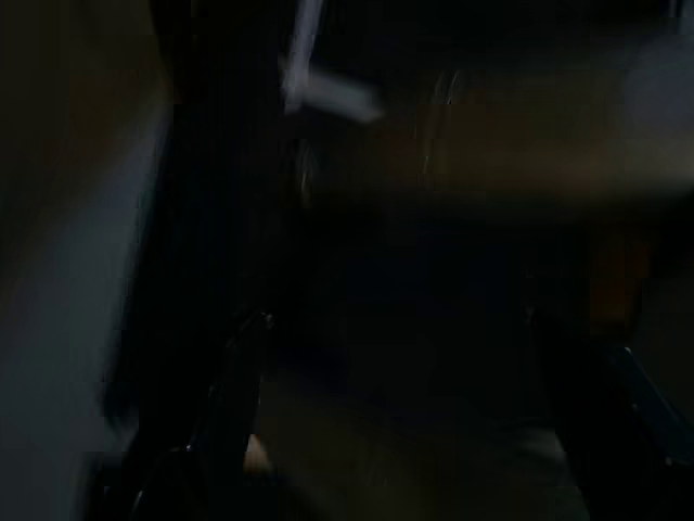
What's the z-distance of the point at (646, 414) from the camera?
About 7.1 cm

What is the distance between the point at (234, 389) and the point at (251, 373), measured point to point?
About 0.9 cm

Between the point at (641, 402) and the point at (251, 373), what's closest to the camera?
The point at (641, 402)

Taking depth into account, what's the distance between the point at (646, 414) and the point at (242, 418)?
About 7.2 cm

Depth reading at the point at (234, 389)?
About 8.4 cm

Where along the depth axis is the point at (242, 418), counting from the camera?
About 8.7 cm

